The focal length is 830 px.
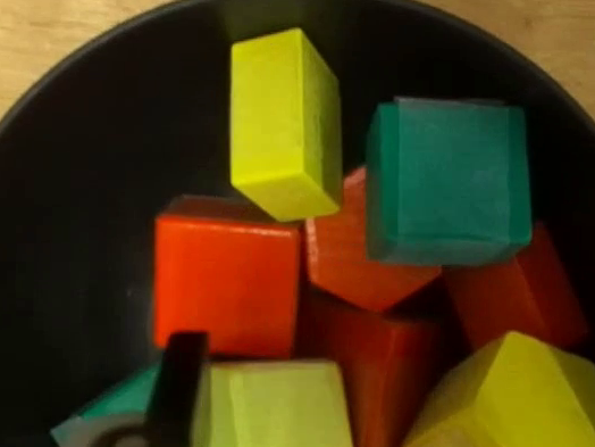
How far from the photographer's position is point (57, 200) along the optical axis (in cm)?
21.7

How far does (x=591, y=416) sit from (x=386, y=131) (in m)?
0.084

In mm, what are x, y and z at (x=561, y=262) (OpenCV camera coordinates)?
(69, 10, 217)

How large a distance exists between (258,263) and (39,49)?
0.097 meters

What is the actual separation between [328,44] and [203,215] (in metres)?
0.054

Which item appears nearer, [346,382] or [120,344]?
[346,382]

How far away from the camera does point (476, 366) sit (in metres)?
0.208

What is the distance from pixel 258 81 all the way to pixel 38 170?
5.8 cm

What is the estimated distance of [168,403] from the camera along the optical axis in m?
0.126

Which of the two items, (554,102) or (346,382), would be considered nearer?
(554,102)

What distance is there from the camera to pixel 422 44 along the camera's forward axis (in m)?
0.197

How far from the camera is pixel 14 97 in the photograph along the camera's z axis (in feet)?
0.825

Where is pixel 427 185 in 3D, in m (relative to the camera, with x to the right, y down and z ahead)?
(0.030, -0.008, 0.195)

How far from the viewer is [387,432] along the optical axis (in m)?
0.213

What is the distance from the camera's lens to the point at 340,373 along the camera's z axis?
0.708ft

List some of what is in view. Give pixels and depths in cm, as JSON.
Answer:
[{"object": "round black bowl", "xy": [39, 278], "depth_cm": 22.0}, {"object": "tilted yellow block", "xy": [514, 420], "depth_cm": 19.2}, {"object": "pale yellow-green block", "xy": [288, 424], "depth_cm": 20.2}, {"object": "green block", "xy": [452, 180], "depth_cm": 19.6}, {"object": "red block", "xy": [226, 282], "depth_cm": 21.5}]

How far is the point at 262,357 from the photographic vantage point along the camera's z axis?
0.217 meters
